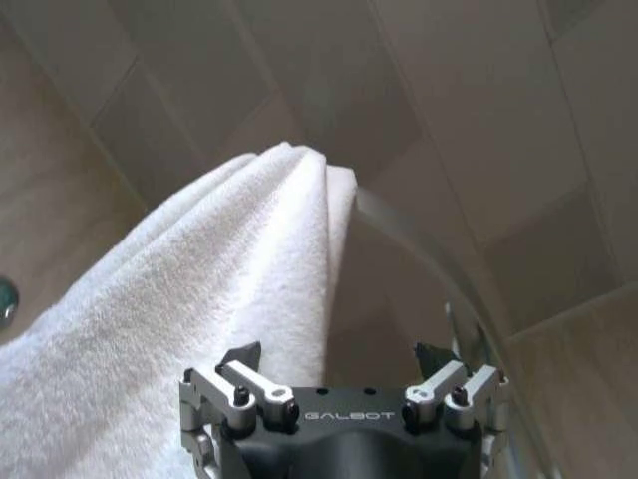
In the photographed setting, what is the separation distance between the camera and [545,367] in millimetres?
897

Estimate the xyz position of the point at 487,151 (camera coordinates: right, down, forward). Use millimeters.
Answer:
(417, -176, 826)

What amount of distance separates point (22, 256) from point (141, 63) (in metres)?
0.48

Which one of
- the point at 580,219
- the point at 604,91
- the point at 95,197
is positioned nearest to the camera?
the point at 604,91

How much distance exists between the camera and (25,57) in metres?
0.96

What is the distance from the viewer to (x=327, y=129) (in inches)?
34.88

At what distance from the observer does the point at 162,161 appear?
1023mm

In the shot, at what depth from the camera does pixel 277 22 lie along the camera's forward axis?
810 mm

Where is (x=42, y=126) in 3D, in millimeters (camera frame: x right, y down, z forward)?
(-813, -254, 936)

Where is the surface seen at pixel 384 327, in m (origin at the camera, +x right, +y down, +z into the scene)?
(0.187, 0.194, 1.004)

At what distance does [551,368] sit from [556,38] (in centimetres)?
62.6

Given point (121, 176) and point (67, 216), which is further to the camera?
point (121, 176)

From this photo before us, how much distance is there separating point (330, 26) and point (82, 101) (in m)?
0.79

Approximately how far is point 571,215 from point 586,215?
33 millimetres

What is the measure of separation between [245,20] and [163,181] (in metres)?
0.48

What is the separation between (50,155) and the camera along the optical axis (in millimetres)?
926

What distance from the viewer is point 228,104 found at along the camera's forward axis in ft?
2.99

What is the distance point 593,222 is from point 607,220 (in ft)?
0.09

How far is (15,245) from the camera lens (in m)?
0.79

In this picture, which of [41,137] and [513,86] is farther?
[41,137]

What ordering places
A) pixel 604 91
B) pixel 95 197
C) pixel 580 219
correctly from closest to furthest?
pixel 604 91
pixel 580 219
pixel 95 197

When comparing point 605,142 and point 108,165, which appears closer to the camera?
point 605,142

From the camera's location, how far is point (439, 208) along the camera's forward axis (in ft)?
2.96
